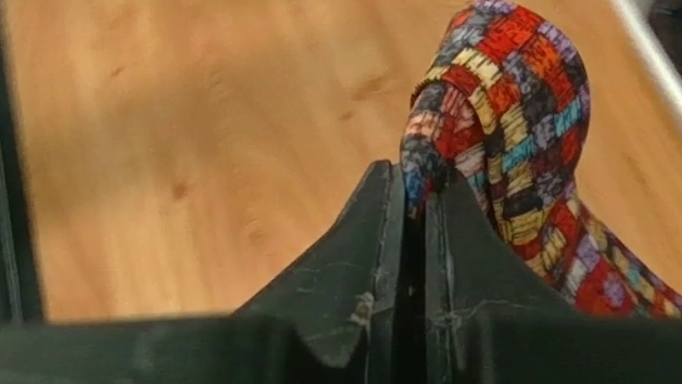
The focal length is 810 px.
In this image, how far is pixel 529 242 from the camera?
0.507ft

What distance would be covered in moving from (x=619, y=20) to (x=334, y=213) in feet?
0.865

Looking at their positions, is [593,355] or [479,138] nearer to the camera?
[593,355]

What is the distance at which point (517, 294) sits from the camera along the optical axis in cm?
8.7

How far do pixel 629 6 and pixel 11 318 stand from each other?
1.706ft

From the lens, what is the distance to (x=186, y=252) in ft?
2.107

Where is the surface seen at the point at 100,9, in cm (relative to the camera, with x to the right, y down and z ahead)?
(-21.9, -16.9, 75.5)

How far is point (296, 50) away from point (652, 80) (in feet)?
0.974

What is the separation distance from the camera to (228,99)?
0.689 metres

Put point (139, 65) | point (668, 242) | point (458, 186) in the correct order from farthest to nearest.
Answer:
point (139, 65), point (668, 242), point (458, 186)

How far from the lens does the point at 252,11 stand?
0.720 meters

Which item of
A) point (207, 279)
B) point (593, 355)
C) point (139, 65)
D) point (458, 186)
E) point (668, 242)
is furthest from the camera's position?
point (139, 65)

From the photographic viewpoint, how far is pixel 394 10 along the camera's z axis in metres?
0.690

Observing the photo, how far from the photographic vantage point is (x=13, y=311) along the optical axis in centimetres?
64.3

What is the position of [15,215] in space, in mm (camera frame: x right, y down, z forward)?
(-259, 16, 685)

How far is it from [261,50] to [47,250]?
0.233m

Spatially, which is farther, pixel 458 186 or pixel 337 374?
pixel 458 186

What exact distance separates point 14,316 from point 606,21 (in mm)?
514

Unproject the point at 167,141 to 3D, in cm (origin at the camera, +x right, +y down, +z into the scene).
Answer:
(-14.1, -4.4, 68.4)

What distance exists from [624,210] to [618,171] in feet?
0.102

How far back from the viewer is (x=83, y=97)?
0.719m

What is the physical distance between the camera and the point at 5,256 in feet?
2.183
